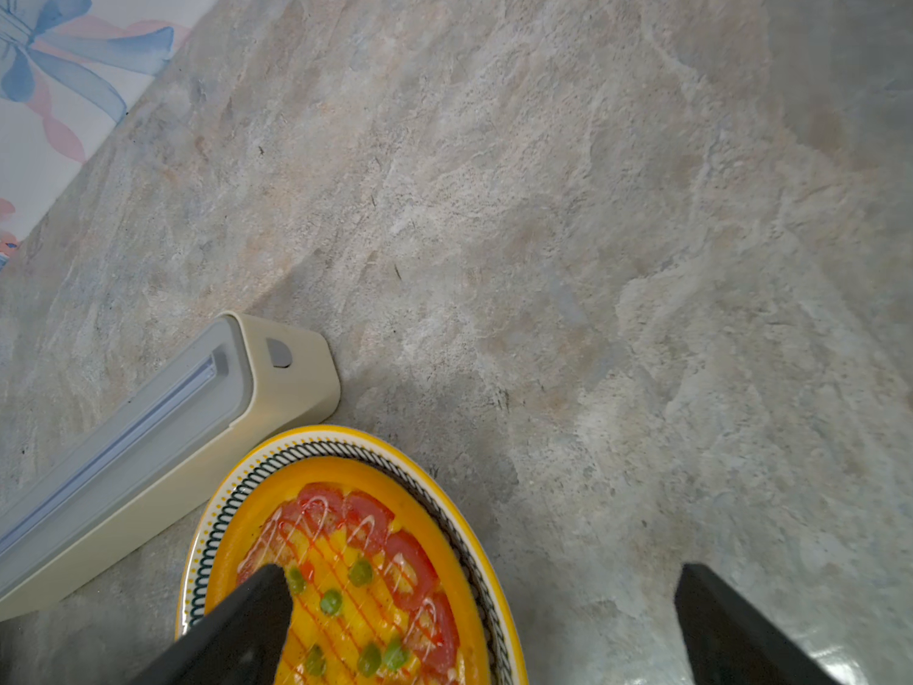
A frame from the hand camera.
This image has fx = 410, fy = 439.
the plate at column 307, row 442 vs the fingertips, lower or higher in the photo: higher
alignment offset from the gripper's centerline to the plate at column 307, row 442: left: 9cm, down: 4cm
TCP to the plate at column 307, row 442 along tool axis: 10cm
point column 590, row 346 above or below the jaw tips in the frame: above
